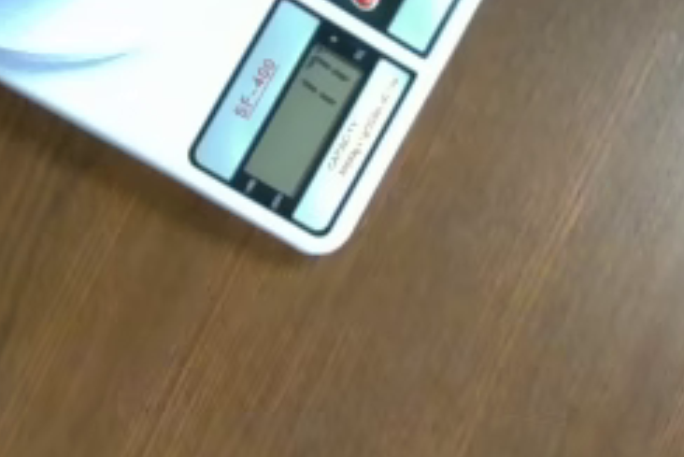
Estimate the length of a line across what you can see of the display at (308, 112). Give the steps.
Actual span ≈ 5.1 cm
Edges: (268, 183), (341, 56)
Span in the image = √((341 − 268)² + (183 − 56)²) = 146 px
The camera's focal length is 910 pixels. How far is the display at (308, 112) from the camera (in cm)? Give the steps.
Distance = focal length × actual span / span in the image = 910 × 5.1 / 146 = 31.8 cm
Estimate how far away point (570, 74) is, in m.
0.337
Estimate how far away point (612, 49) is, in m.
0.338
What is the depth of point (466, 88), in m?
0.336
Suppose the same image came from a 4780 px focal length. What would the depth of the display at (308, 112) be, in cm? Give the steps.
Distance = focal length × actual span / span in the image = 4780 × 5.1 / 146 = 167.0 cm
